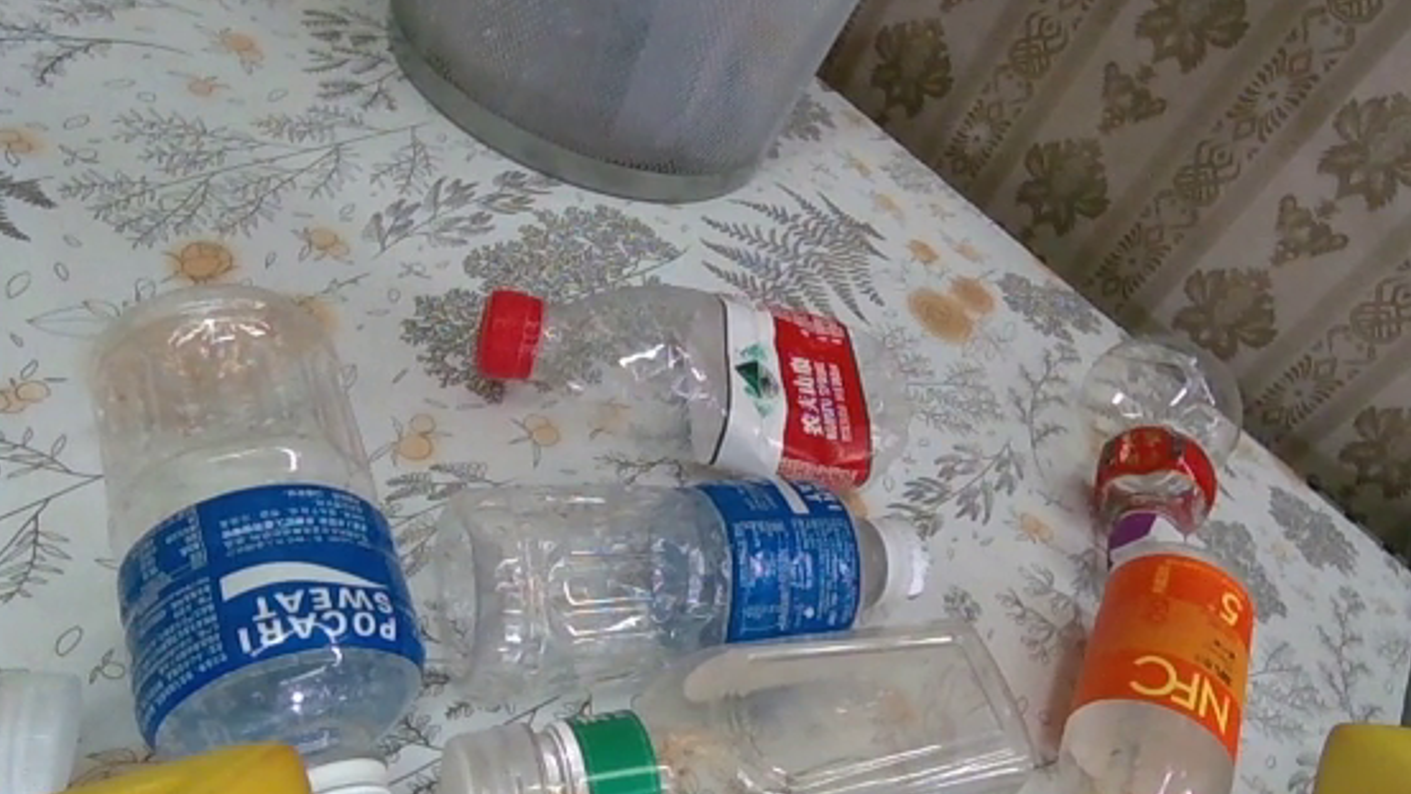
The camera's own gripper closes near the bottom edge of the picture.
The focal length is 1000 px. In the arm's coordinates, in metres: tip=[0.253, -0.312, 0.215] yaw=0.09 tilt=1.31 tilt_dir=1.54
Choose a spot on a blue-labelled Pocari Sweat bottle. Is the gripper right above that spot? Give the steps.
Blue-labelled Pocari Sweat bottle: at (256, 547)
Where the gripper would land: below the picture
Gap right in the picture ≈ -0.081 m
Gap up in the picture ≈ 0.104 m
Picture right, in the arm's axes = (cos(yaw), sin(yaw)) = (cos(0.09), sin(0.09)) = (0.996, 0.090)
Picture up, in the arm's axes = (-sin(yaw), cos(yaw)) = (-0.090, 0.996)
Move = gap right × picture right + gap up × picture up = -0.081 × (0.996, 0.090) + 0.104 × (-0.090, 0.996) = (-0.090, 0.096) m
Goal = tip + move = (0.253, -0.312) + (-0.090, 0.096) = (0.163, -0.216) m
Length of the move = √((-0.090)² + 0.096²) = 0.132 m
Lined up (within 0.02 m)? 0.132 ≥ 0.02, so no
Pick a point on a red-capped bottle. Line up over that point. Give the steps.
Red-capped bottle: at (705, 371)
Where the gripper would land: below the picture
Gap right in the picture ≈ 0.028 m
Gap up in the picture ≈ 0.244 m
Picture right, in the arm's axes = (cos(yaw), sin(yaw)) = (cos(0.09), sin(0.09)) = (0.996, 0.090)
Picture up, in the arm's axes = (-sin(yaw), cos(yaw)) = (-0.090, 0.996)
Move = gap right × picture right + gap up × picture up = 0.028 × (0.996, 0.090) + 0.244 × (-0.090, 0.996) = (0.006, 0.246) m
Goal = tip + move = (0.253, -0.312) + (0.006, 0.246) = (0.259, -0.066) m
Length of the move = √(0.006² + 0.246²) = 0.246 m
Lined up to begin with (within 0.02 m)? 0.246 ≥ 0.02, so no
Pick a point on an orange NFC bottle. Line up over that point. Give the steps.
Orange NFC bottle: at (1159, 700)
Where the gripper would land: below the picture
Gap right in the picture ≈ 0.197 m
Gap up in the picture ≈ 0.141 m
Picture right, in the arm's axes = (cos(yaw), sin(yaw)) = (cos(0.09), sin(0.09)) = (0.996, 0.090)
Picture up, in the arm's axes = (-sin(yaw), cos(yaw)) = (-0.090, 0.996)
Move = gap right × picture right + gap up × picture up = 0.197 × (0.996, 0.090) + 0.141 × (-0.090, 0.996) = (0.184, 0.158) m
Goal = tip + move = (0.253, -0.312) + (0.184, 0.158) = (0.437, -0.154) m
Length of the move = √(0.184² + 0.158²) = 0.243 m
Lined up to begin with (within 0.02 m)? 0.243 ≥ 0.02, so no
